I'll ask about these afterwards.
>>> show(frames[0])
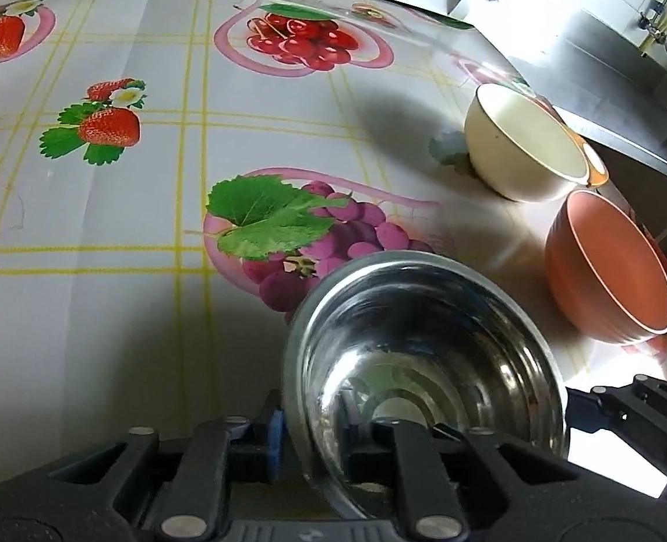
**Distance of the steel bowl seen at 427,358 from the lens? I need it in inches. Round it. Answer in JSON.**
{"value_in": 7}

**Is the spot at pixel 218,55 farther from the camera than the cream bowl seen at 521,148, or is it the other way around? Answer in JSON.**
{"value": "spot at pixel 218,55"}

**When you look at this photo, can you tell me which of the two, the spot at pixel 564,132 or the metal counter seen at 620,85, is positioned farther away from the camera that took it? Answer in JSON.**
{"value": "metal counter seen at 620,85"}

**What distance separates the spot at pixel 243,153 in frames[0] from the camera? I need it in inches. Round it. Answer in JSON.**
{"value_in": 10}

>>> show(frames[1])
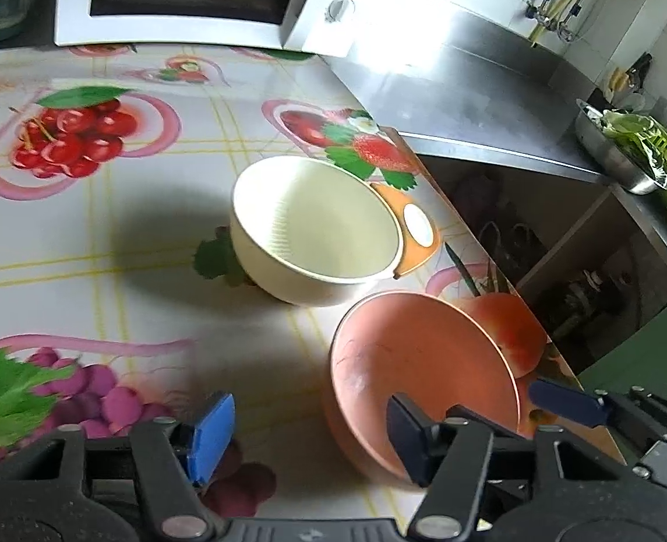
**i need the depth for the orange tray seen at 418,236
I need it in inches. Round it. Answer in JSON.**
{"value_in": 11}

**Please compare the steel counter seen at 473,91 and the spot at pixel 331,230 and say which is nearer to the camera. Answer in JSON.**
{"value": "spot at pixel 331,230"}

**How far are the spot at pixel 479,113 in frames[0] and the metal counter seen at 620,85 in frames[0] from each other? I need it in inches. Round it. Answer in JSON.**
{"value_in": 40}

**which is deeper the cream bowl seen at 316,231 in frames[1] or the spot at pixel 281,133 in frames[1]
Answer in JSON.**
{"value": "spot at pixel 281,133 in frames[1]"}

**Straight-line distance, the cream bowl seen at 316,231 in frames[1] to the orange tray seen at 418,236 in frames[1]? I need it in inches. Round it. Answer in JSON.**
{"value_in": 3}

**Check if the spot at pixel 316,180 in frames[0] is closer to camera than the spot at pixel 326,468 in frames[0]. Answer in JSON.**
{"value": false}

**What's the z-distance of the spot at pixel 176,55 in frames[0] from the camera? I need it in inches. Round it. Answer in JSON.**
{"value_in": 12}

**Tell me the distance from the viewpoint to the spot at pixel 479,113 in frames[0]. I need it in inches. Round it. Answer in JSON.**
{"value_in": 12}

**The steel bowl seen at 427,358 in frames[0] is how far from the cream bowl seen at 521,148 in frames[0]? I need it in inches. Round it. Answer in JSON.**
{"value_in": 7}

